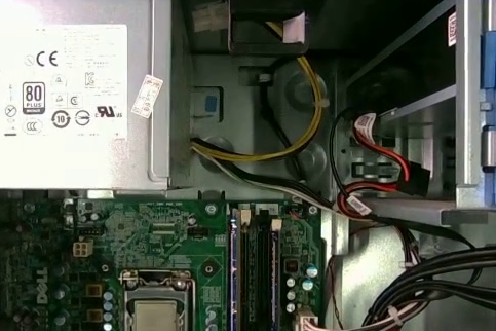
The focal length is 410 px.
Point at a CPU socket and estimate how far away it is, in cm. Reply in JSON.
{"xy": [156, 297], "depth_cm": 28.8}
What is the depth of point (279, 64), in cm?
30.0
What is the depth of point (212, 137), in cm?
30.3
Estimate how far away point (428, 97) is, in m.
0.179
